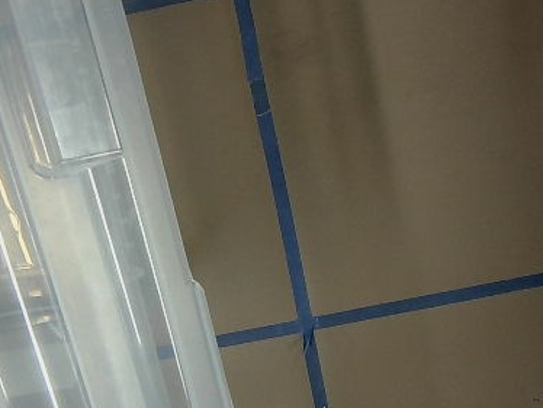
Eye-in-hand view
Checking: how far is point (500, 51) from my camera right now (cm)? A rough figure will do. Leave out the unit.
44
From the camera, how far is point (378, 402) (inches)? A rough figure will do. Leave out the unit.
20
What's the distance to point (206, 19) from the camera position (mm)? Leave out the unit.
431
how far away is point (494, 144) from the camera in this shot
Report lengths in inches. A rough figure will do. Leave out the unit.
18
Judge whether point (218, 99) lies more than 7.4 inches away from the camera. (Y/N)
Y
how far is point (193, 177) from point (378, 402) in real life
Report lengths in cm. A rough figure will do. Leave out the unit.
22
